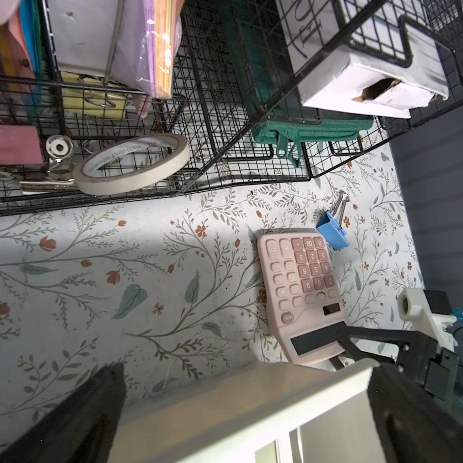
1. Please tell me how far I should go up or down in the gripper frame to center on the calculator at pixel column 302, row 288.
11.4 cm down
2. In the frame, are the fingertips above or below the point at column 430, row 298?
below
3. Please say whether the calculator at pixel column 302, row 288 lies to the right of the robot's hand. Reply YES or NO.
YES
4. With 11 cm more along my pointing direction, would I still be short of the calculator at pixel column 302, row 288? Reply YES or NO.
YES
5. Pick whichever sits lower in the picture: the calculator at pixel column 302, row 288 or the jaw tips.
the jaw tips
